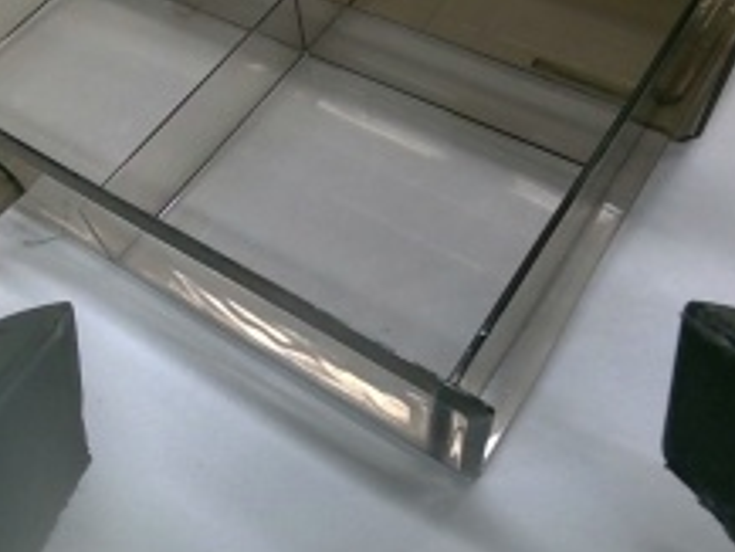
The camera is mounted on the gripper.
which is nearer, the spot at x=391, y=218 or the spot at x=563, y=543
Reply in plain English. The spot at x=563, y=543, by the look of it.
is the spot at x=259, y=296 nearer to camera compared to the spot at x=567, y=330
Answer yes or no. Yes.
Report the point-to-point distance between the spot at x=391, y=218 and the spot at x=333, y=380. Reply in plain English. Close to 3.7 centimetres.
